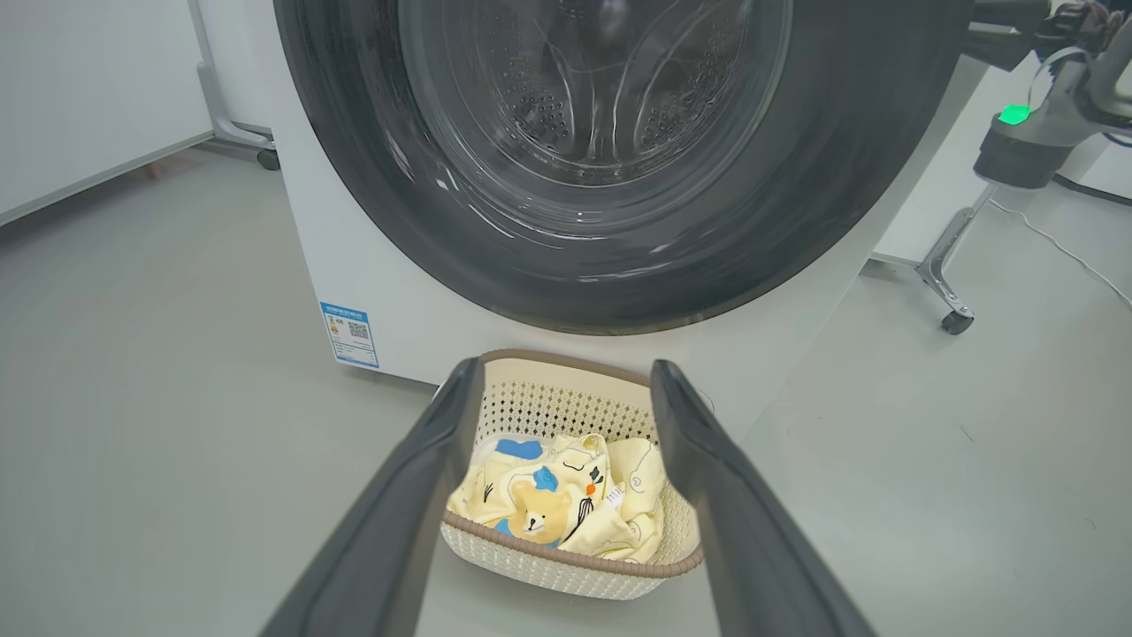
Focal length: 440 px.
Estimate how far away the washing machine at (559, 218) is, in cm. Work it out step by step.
Physical size ≈ 58.7 cm
Endpoints: (294, 218), (891, 218)
Size in the image = 891 - 294 = 597 px
Depth = focal length * physical size / size in the image = 440 * 58.7 / 597 = 43.3 cm
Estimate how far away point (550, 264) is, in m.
0.424
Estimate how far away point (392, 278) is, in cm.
50.6
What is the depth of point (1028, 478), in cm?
67.2
